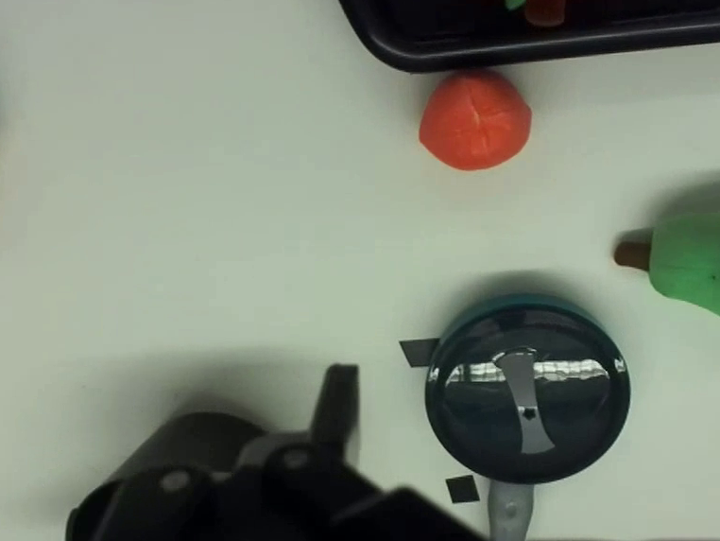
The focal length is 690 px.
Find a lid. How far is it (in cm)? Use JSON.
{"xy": [571, 430], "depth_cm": 38.6}
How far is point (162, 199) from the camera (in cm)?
38.9
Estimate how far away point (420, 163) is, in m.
0.368
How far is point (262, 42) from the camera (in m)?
0.354
